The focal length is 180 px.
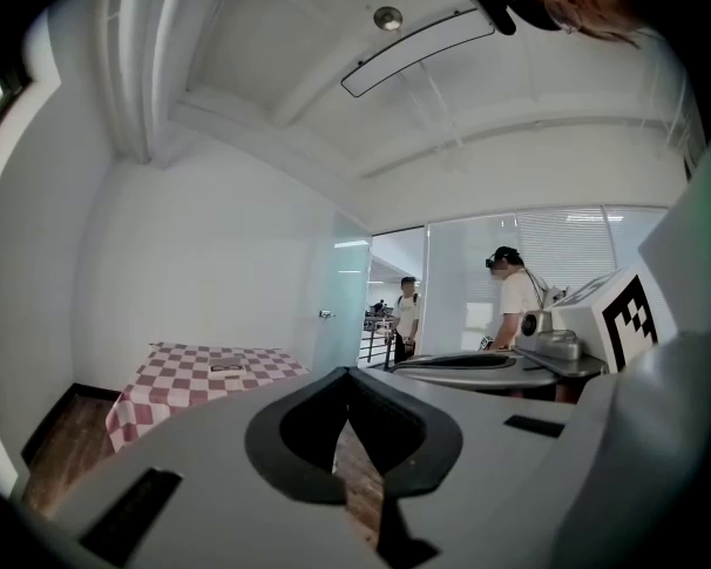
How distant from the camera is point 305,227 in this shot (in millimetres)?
2017

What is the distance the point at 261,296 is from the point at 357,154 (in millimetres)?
2713

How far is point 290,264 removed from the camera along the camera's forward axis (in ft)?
6.184

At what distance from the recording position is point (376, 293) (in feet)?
12.122

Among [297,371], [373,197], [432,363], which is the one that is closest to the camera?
[432,363]

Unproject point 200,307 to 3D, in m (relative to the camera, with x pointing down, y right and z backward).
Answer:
(0.214, -1.346, -1.223)

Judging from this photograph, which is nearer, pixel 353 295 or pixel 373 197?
pixel 353 295

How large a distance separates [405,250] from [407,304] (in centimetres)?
129.3

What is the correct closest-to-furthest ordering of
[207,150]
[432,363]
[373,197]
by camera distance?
[432,363] → [207,150] → [373,197]

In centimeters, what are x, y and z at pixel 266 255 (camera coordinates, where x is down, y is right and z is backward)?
(-30.2, -91.3, -168.7)

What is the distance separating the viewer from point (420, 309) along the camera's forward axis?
85.08 inches

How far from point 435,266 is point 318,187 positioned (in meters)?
1.939

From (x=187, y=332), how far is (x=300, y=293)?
47.79 inches

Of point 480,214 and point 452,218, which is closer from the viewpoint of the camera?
point 480,214

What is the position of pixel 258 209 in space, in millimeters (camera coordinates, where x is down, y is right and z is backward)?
(-779, -997, -1596)

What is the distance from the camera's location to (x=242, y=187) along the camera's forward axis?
144.6 cm

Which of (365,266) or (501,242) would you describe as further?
(365,266)

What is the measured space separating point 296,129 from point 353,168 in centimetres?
119.6

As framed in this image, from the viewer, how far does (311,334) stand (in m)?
2.054

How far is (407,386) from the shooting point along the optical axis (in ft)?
0.264

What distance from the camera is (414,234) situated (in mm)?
2558

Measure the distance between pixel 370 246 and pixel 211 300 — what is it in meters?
2.277

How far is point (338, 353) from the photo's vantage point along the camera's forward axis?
2297mm
